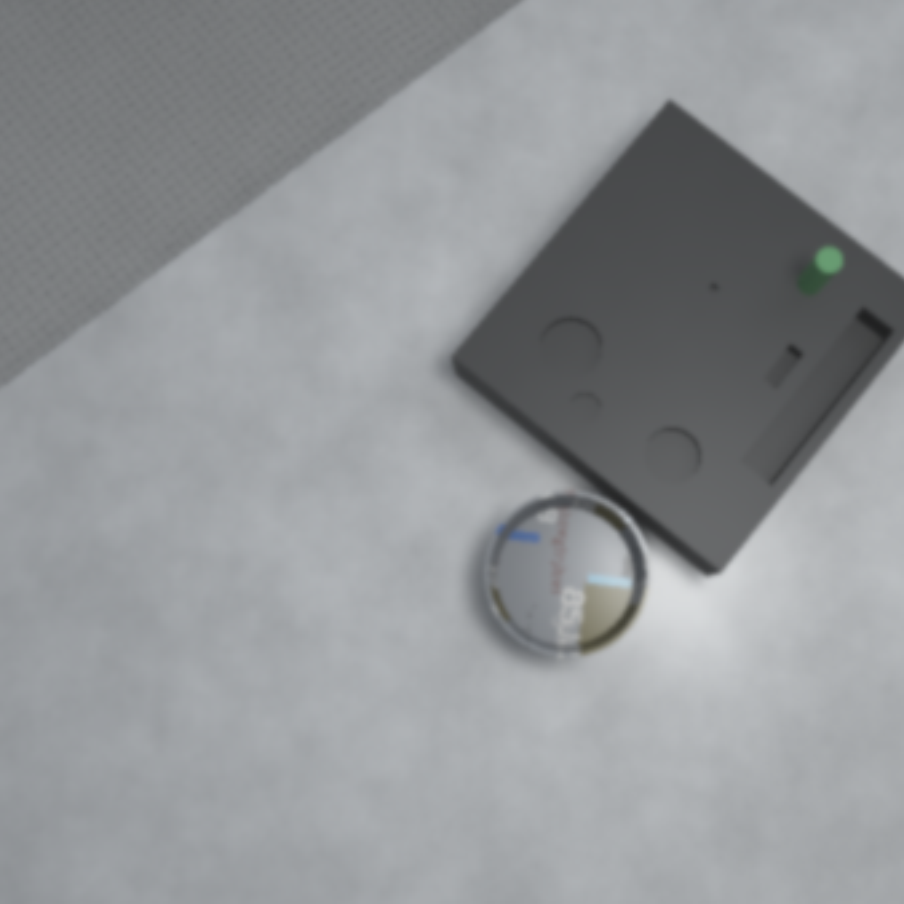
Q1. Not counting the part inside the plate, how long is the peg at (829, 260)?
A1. 3.7cm

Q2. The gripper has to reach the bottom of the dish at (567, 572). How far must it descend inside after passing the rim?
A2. 3.0cm

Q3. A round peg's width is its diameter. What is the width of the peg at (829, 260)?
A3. 1.4cm

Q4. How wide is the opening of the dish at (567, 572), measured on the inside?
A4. 8.6cm

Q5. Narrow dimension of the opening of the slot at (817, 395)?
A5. 2.2cm

